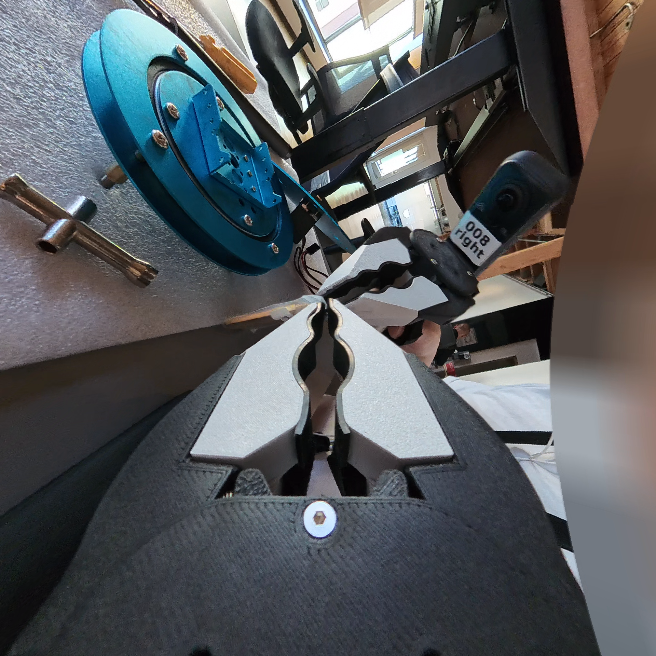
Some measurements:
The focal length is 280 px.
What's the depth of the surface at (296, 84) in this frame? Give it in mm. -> around 1607 mm
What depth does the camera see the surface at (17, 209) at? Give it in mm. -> around 87 mm
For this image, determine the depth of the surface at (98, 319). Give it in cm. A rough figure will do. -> around 10 cm
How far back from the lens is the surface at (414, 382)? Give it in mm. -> around 84 mm
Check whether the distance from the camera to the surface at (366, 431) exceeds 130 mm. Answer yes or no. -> no
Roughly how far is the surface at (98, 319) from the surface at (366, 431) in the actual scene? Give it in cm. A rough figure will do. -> around 10 cm
